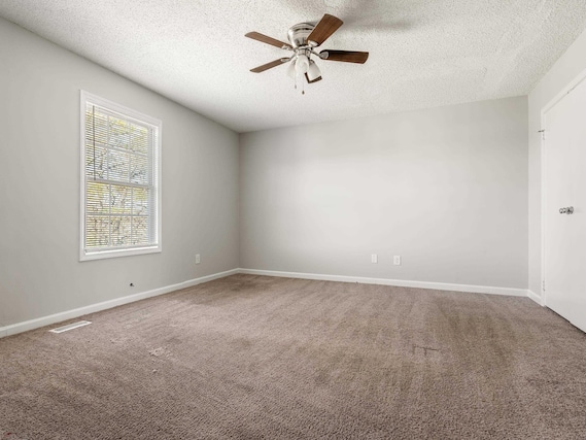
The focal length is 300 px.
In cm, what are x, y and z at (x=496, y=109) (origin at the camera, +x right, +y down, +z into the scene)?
(265, -143, 390)

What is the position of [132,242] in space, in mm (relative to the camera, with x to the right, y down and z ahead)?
(-1911, 269, 3488)

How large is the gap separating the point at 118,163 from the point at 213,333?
222 cm

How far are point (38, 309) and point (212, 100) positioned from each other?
298cm

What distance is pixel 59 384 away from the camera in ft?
5.45

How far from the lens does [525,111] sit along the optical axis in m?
3.78

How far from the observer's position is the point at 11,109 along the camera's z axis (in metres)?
2.40

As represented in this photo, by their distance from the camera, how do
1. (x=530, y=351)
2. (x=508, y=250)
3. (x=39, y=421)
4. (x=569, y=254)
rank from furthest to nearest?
(x=508, y=250) > (x=569, y=254) > (x=530, y=351) > (x=39, y=421)

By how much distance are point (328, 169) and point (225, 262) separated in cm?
233

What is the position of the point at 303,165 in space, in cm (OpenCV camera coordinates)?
(17, -92, 498)

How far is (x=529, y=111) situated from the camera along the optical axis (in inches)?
147

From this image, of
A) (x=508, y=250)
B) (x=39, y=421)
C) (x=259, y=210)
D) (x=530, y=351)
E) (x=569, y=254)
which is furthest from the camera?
(x=259, y=210)

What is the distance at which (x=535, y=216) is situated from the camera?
141 inches

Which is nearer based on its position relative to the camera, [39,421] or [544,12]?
[39,421]

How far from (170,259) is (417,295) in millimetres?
3254

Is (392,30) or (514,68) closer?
(392,30)

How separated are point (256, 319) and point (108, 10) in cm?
280

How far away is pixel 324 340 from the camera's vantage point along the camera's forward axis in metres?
2.32

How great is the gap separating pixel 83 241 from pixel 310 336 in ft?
7.86

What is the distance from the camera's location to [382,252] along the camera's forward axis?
4452 millimetres

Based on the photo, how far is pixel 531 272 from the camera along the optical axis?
3.68 meters

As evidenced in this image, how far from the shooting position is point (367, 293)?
391cm

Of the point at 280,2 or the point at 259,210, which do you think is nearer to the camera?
the point at 280,2
